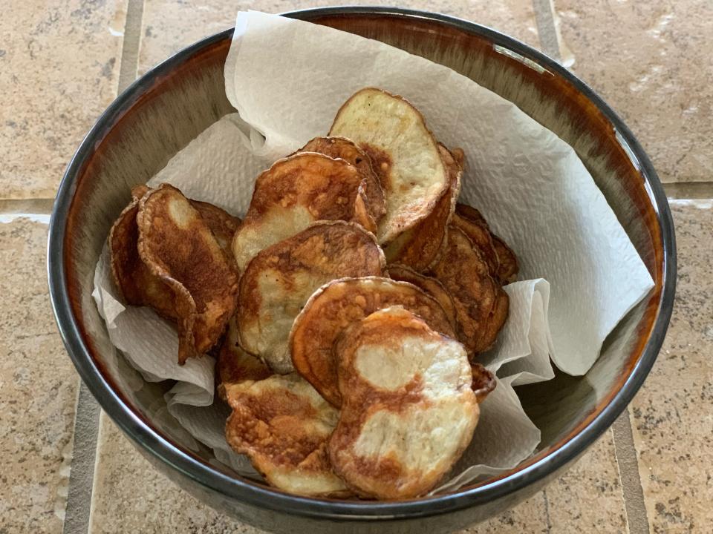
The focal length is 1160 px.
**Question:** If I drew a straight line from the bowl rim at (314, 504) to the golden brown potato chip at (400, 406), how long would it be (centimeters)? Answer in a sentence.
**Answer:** That's roughly 4.0 cm.

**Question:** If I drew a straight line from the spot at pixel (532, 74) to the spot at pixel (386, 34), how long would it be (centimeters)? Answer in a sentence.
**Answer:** That's roughly 5.2 cm.

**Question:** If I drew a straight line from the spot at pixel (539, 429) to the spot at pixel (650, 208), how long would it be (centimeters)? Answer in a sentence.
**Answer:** That's roughly 7.3 cm.

